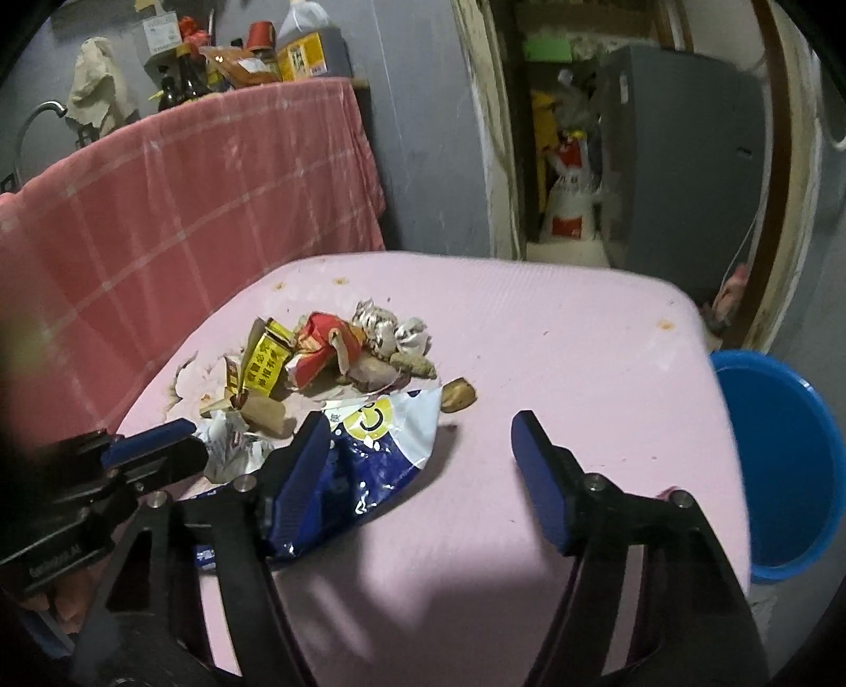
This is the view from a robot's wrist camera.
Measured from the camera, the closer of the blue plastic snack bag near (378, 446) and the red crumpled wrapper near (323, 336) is the blue plastic snack bag.
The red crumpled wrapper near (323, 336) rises 2 inches from the work surface.
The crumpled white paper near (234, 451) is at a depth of 5 inches.
